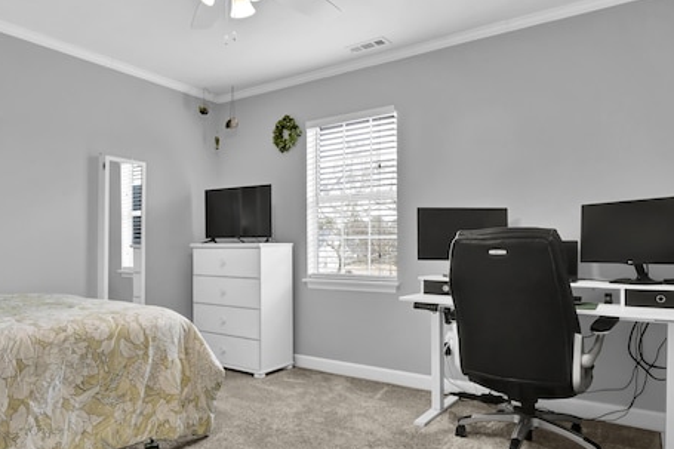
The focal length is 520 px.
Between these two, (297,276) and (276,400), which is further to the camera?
(297,276)

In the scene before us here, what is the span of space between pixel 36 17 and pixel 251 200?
6.55ft

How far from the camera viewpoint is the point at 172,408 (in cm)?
245

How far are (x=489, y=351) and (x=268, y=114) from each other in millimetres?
2937

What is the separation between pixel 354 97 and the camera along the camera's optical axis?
13.7 ft

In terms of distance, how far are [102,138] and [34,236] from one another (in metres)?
0.92

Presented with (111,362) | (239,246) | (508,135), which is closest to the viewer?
(111,362)

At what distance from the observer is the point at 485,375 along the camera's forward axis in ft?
8.45

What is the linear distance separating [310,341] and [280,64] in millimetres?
2261

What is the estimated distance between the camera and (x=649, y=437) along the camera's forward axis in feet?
9.61

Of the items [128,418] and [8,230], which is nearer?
[128,418]

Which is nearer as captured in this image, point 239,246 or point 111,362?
point 111,362

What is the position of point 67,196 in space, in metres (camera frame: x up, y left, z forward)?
(0.20, 1.94, 3.60)

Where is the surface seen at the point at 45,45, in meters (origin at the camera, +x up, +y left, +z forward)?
(1.23, 2.01, 3.46)

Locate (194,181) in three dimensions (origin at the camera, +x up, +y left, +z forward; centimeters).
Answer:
(39, 130, 468)

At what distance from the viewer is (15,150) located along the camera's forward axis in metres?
3.29

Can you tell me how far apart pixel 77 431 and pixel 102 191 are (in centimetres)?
214

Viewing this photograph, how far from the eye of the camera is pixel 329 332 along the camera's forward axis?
4241 mm

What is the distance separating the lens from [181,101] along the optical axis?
458 centimetres

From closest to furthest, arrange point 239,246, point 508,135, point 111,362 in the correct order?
1. point 111,362
2. point 508,135
3. point 239,246

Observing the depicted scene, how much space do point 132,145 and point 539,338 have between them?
326 centimetres

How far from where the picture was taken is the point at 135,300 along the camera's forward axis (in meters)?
3.99

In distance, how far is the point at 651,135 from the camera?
3.12 meters
